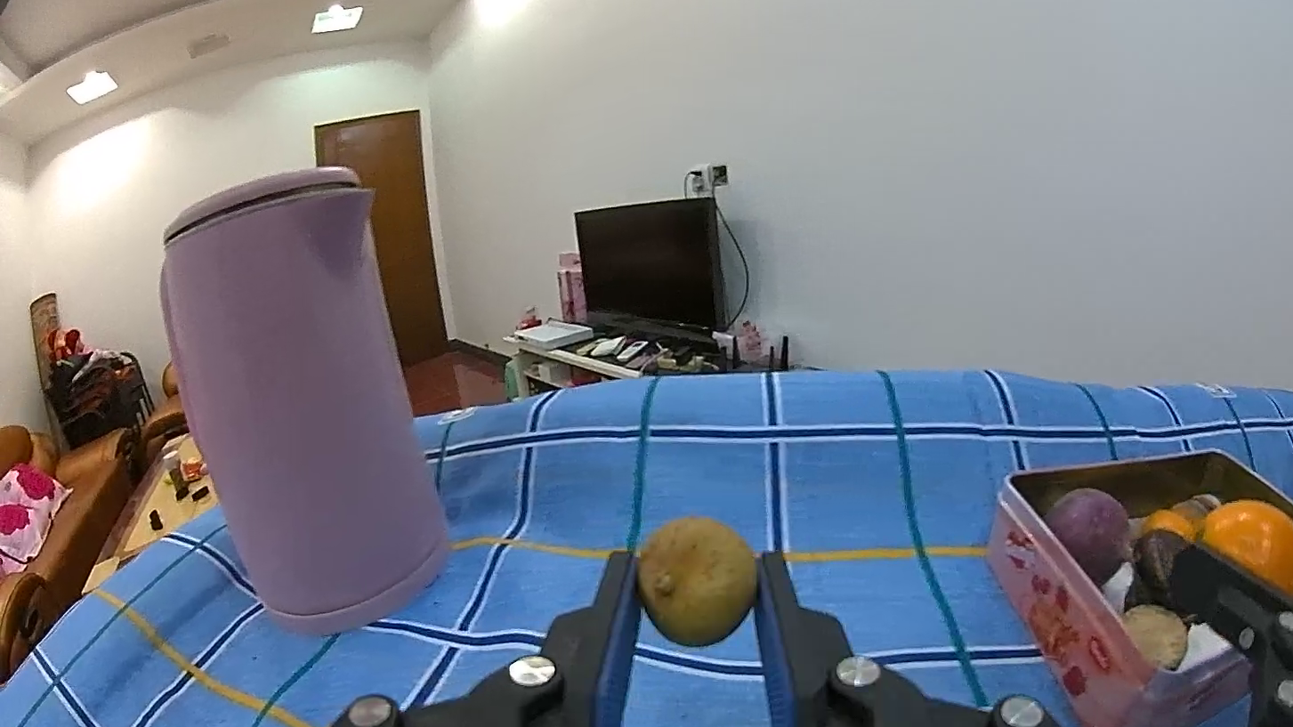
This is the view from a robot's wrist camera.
Prompt: On the image's horizontal axis, does the tall purple kettle at (294, 412) fall left or right of the blue checked cloth at (802, 465)?
Response: Left

Prompt: Would you say the small brown-green fruit at (697, 581) is wider than 0.4 in? Yes or no?
Response: Yes

Prompt: in this photo, which way does the small brown-green fruit at (697, 581) have to slide to end up at the tall purple kettle at (294, 412): right or left?
Response: Left

